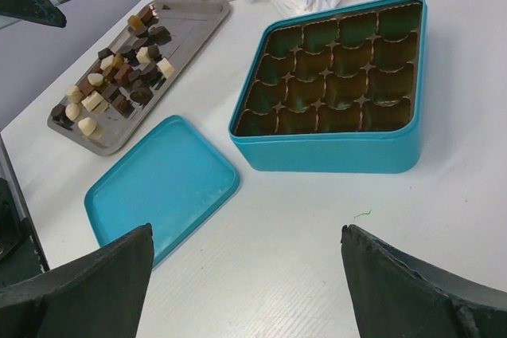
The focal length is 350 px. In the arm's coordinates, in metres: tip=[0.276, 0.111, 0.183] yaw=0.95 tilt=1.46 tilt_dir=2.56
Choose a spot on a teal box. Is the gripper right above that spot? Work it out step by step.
Teal box: pixel (327, 115)
Spot straight below the gripper: (328, 317)
Offset right in the picture ≈ 0.030 m
Offset up in the picture ≈ 0.179 m
Picture right, in the arm's axes = (cos(yaw), sin(yaw)) = (cos(0.95), sin(0.95)) = (0.582, 0.813)
Picture up, in the arm's axes = (-sin(yaw), cos(yaw)) = (-0.813, 0.582)
Move = offset right × picture right + offset up × picture up = 0.030 × (0.582, 0.813) + 0.179 × (-0.813, 0.582) = (-0.128, 0.129) m
New position = tip + move = (0.276, 0.111) + (-0.128, 0.129) = (0.148, 0.240) m
Distance to move = √((-0.128)² + 0.129²) = 0.182 m
Lined up (within 0.02 m)? 0.182 ≥ 0.02, so no
